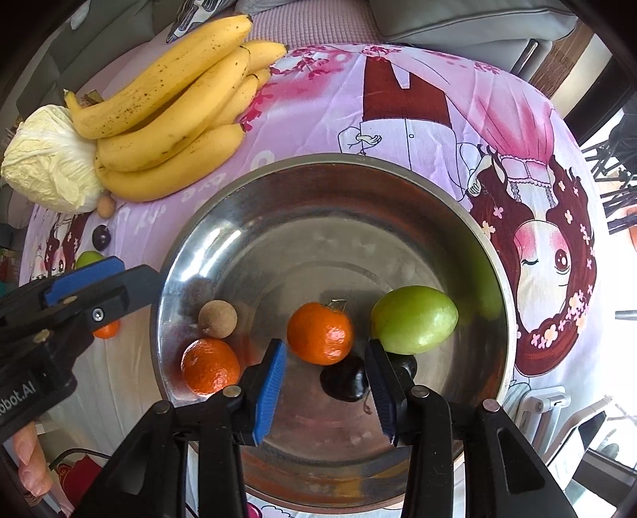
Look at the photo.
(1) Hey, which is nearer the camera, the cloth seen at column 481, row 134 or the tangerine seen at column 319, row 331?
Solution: The tangerine
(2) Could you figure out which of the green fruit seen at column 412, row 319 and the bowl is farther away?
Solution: The bowl
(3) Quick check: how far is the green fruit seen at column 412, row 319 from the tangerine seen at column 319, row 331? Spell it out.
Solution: Five centimetres
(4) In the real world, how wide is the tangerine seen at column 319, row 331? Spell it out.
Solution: Four centimetres
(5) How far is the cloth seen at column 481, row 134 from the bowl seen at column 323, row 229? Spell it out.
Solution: Seventeen centimetres
